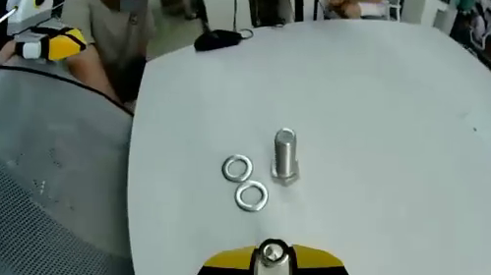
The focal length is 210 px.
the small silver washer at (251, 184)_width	34 mm
